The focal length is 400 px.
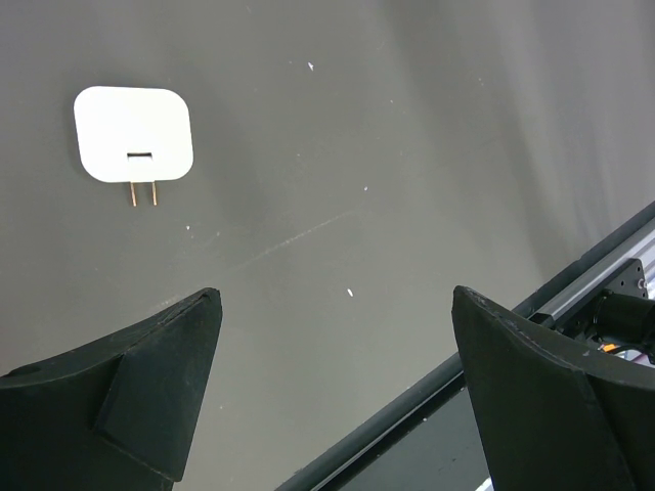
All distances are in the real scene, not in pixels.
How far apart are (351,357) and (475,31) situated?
33.0 cm

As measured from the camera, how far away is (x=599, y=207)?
0.499m

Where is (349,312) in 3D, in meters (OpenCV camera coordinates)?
(0.014, 0.057, 0.347)

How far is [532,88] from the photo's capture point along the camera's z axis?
425mm

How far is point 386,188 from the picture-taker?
353mm

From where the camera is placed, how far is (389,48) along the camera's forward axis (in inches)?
13.44

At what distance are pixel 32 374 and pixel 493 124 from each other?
42.3 cm

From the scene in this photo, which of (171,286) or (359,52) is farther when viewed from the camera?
(359,52)

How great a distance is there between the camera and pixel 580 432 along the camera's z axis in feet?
0.225

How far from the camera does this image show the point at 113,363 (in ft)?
0.268

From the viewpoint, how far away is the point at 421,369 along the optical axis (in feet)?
1.281

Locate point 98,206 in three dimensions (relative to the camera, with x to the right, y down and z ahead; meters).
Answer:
(-0.150, -0.026, 0.255)

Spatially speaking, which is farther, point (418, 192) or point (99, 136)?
point (418, 192)

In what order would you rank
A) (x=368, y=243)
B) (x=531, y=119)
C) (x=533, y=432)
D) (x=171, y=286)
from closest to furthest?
1. (x=533, y=432)
2. (x=171, y=286)
3. (x=368, y=243)
4. (x=531, y=119)

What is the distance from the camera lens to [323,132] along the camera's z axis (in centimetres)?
32.1

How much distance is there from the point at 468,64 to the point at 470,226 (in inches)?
6.15

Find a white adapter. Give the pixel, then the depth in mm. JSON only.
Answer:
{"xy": [133, 133], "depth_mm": 247}
